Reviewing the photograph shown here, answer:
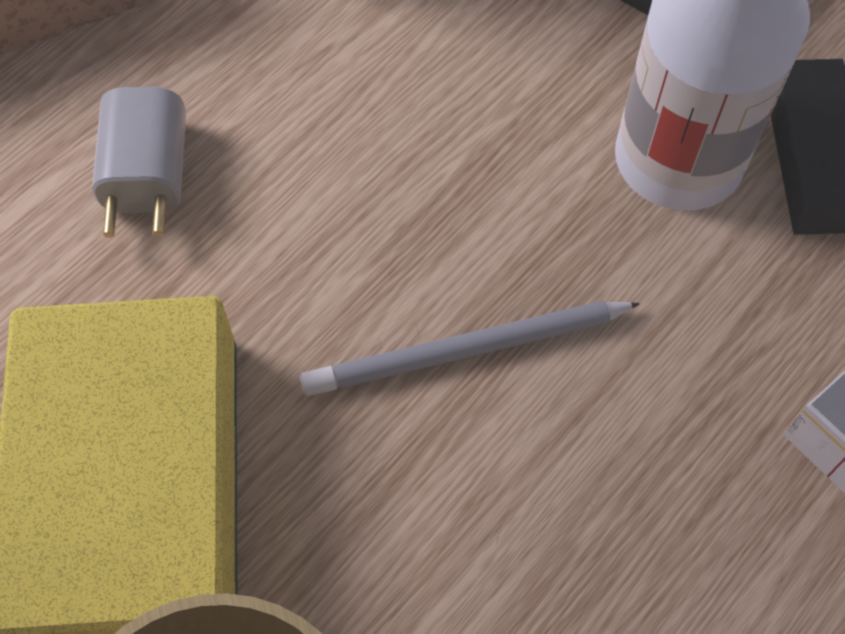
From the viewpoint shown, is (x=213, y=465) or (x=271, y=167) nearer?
(x=213, y=465)

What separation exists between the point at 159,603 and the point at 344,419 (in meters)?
0.10

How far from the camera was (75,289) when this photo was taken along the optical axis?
47.0 cm

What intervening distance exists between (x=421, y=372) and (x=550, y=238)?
0.08 meters

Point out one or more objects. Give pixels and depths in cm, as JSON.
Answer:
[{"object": "pen", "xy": [461, 346], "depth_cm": 45.0}, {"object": "block", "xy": [812, 144], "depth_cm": 48.0}]

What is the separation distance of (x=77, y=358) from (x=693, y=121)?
0.23 meters

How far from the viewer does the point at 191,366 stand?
16.25 inches

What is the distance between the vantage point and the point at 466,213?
0.48 metres

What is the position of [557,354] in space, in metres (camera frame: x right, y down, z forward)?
(0.051, 0.014, 0.458)

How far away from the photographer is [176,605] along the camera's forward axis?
1.056 feet

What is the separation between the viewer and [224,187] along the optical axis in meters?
0.49

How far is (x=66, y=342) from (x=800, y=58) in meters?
0.33

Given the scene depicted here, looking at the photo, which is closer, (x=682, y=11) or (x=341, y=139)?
(x=682, y=11)

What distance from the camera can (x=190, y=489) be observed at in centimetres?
39.4

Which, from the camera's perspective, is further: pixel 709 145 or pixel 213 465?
pixel 709 145

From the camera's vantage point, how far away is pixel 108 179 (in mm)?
462

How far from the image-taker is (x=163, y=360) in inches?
16.29

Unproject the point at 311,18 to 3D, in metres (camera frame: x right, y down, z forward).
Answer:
(-0.049, -0.131, 0.528)
